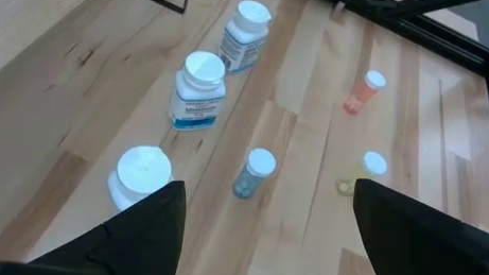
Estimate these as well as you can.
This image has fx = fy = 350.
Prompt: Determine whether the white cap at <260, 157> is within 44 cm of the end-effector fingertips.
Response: yes

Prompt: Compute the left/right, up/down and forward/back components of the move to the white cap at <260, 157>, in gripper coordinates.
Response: right by 9 mm, then down by 71 mm, then forward by 195 mm

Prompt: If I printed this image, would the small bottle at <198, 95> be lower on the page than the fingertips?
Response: no

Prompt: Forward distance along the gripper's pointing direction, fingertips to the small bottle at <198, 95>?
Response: 230 mm

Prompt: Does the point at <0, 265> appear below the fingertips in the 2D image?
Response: yes

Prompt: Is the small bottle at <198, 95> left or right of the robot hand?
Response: left

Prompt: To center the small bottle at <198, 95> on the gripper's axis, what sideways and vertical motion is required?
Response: left by 49 mm, then down by 20 mm

